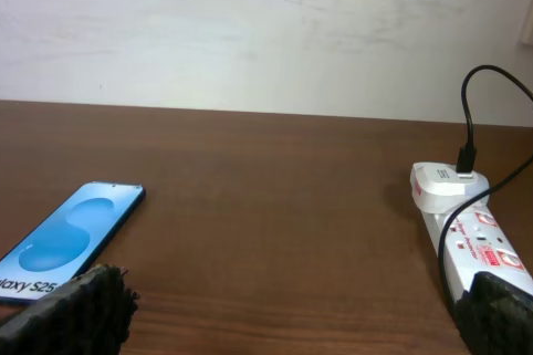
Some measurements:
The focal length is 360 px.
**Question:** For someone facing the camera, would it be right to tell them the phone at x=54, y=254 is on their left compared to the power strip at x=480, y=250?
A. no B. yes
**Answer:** A.

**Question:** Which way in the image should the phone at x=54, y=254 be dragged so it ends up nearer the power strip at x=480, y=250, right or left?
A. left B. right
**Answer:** B.

